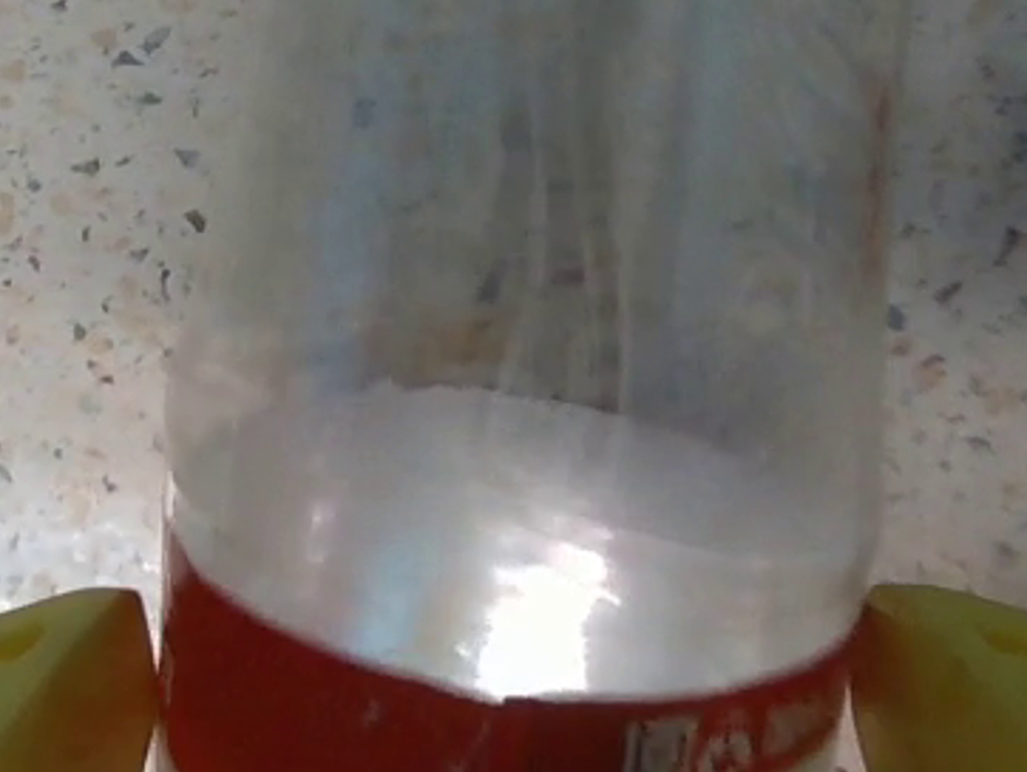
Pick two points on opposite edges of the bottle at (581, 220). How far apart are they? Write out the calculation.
True size ≈ 7.6 cm
Edges: (229, 182), (883, 253)
Size in the image = √((883 − 229)² + (253 − 182)²) = 658 px
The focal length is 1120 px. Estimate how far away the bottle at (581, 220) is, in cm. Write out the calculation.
Distance = focal length × true size ÷ size in the image = 1120 × 7.6 ÷ 658 = 12.9 cm
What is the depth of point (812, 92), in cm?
12.6
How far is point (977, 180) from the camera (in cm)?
12.8
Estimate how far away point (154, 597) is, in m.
0.14
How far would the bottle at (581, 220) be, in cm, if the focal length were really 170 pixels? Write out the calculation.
Distance = focal length × true size ÷ size in the image = 170 × 7.6 ÷ 658 = 2.0 cm
